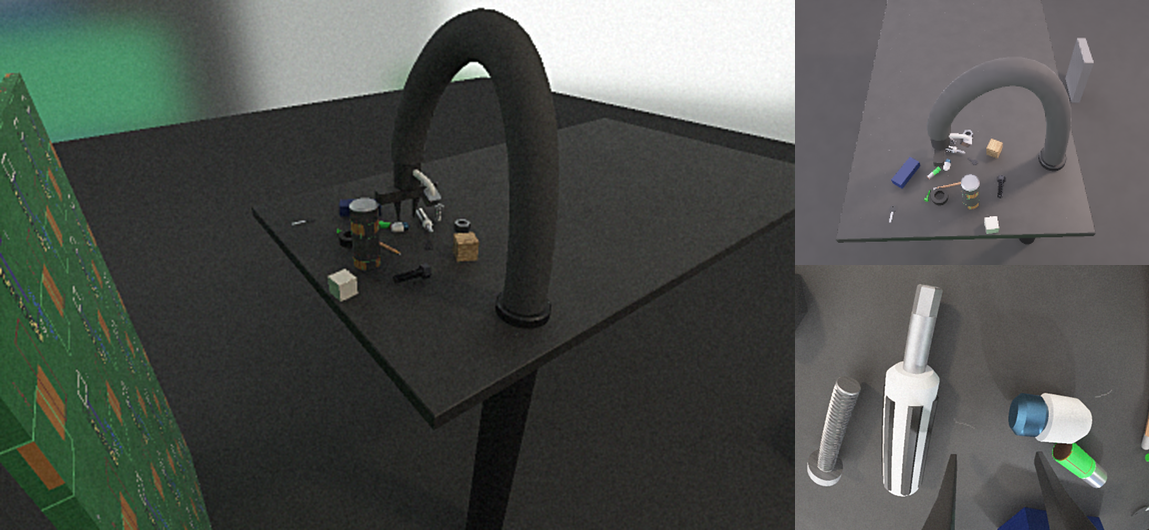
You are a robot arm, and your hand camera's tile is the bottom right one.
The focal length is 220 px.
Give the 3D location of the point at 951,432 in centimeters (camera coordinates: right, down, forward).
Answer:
(-1.1, 1.8, 11.2)

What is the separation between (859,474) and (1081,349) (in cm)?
14.9

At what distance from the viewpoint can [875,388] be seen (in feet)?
0.32

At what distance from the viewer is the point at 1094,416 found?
0.364 feet

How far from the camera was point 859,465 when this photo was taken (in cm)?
12.5

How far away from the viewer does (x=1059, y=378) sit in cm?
9.9

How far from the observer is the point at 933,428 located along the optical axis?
11.1 centimetres

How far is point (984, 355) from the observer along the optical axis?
9.2 cm

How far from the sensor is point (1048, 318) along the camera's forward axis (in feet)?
0.28

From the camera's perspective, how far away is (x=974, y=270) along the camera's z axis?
0.07 meters

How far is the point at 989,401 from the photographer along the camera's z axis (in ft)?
0.34

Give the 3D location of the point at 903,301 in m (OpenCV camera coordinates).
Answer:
(-0.027, -0.038, 0.079)

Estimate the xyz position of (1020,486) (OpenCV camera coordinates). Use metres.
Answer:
(0.033, 0.059, 0.138)

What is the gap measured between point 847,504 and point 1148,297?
246 millimetres
